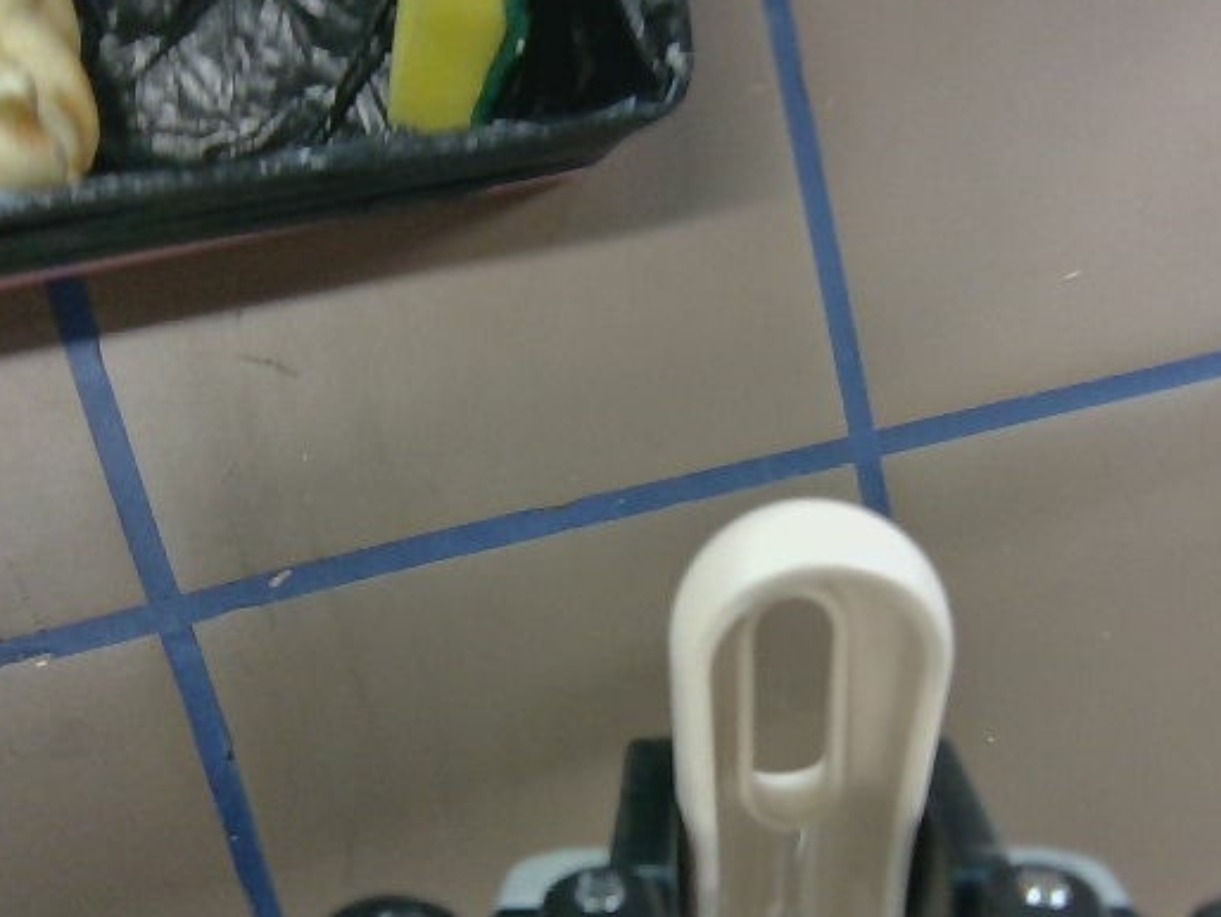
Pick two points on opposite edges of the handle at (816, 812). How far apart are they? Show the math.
Real span ≈ 3.1 cm
Opposite edges: (682, 812), (920, 812)
Span in pixels = 920 - 682 = 238 px
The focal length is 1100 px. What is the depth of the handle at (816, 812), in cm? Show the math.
Distance = focal length × real span / span in pixels = 1100 × 3.1 / 238 = 14.3 cm
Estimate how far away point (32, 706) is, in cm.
35.7
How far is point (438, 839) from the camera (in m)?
0.38
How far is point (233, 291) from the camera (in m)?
0.36
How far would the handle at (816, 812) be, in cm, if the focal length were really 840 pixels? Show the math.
Distance = focal length × real span / span in pixels = 840 × 3.1 / 238 = 10.9 cm
